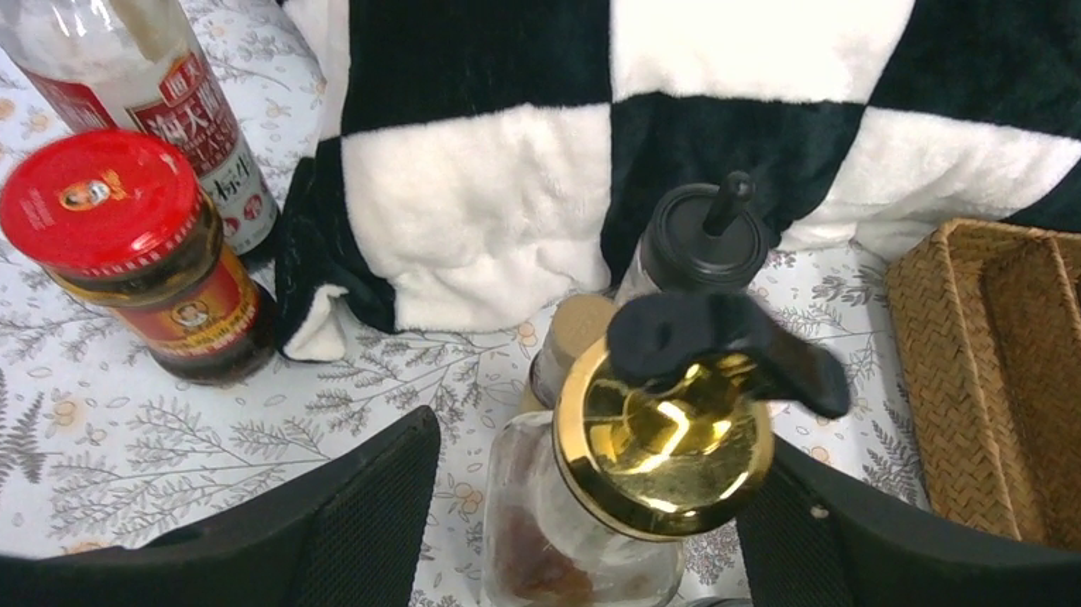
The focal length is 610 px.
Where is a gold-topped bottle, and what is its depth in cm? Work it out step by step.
Position in the image: (624, 472)
Edges: (563, 389), (712, 528)
Span in the image = √((712 - 563)² + (528 - 389)²) = 204 px
Real span ≈ 3.2 cm
Depth = focal length × real span / span in the image = 610 × 3.2 / 204 = 9.6 cm
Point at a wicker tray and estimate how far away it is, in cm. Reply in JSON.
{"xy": [1039, 314], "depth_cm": 40.1}
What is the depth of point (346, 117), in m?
0.309
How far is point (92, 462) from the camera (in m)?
0.312
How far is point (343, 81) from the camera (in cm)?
31.8
